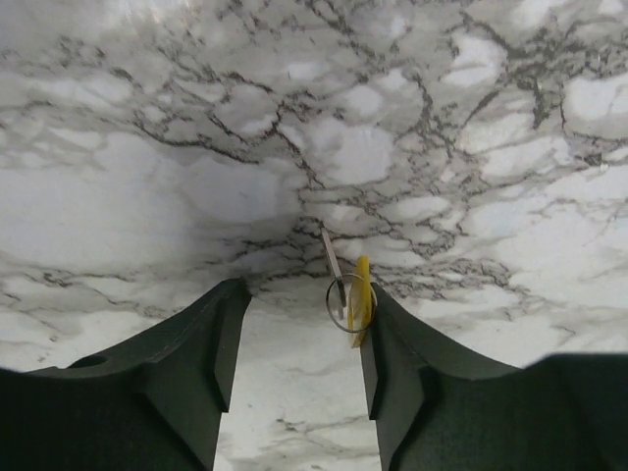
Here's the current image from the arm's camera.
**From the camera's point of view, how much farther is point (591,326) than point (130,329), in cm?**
3.9

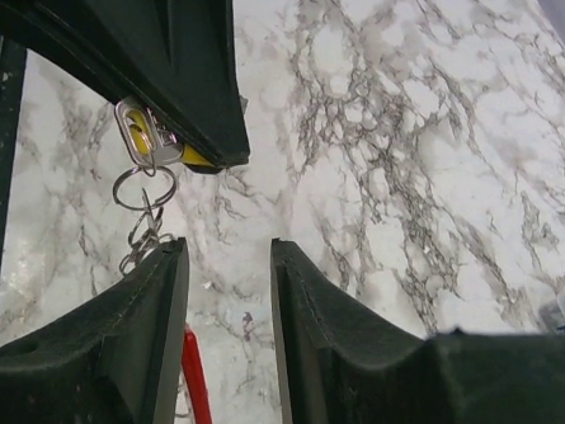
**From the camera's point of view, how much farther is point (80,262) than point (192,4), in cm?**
26.0

